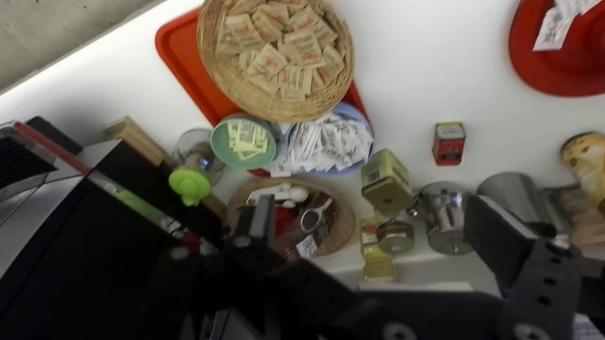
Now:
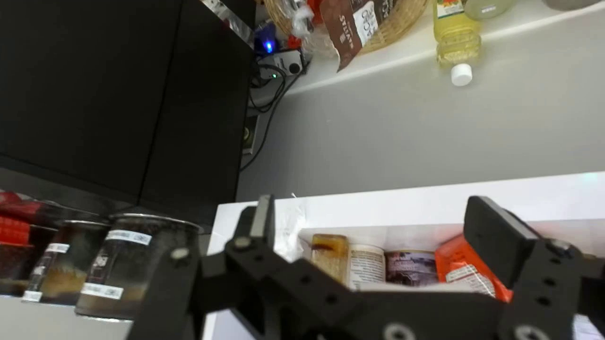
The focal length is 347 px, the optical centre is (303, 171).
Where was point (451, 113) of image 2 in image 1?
hidden
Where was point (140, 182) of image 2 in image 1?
out of view
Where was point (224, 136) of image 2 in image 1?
out of view
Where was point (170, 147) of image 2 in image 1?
out of view
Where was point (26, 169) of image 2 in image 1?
out of view
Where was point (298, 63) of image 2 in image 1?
hidden
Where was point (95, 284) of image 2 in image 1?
out of view
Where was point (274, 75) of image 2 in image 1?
hidden
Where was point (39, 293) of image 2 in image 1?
out of view
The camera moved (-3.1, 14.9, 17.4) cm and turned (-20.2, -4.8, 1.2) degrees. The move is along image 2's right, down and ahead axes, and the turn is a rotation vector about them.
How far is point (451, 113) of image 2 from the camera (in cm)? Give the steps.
Match in image 1: hidden, so can't triangulate
Depth by eye ≈ 59.8 cm
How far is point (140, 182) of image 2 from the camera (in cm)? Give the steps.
Match in image 1: out of view, so can't triangulate
Depth by eye ≈ 41.2 cm
